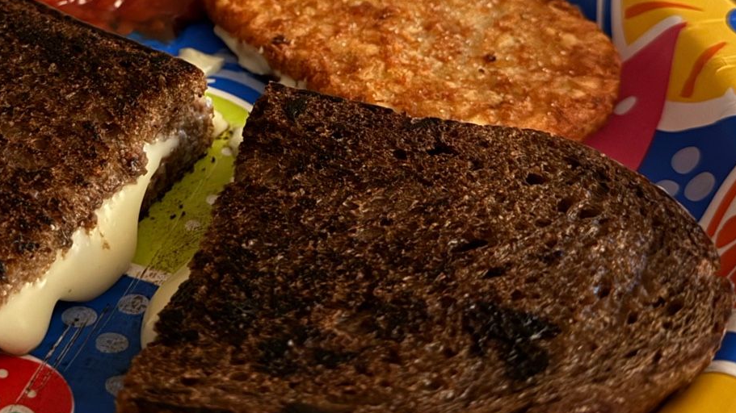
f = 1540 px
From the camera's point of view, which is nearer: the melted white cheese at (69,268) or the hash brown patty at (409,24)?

That's the melted white cheese.

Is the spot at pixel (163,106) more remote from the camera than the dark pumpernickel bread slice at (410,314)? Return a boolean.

true

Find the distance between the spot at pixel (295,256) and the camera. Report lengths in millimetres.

Looks like 278 millimetres.

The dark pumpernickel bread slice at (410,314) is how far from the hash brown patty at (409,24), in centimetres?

That's roughly 8.8 centimetres.

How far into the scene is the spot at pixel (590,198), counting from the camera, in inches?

Around 11.1 inches.

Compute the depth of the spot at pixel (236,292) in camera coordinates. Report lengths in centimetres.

Roughly 27.3 centimetres.

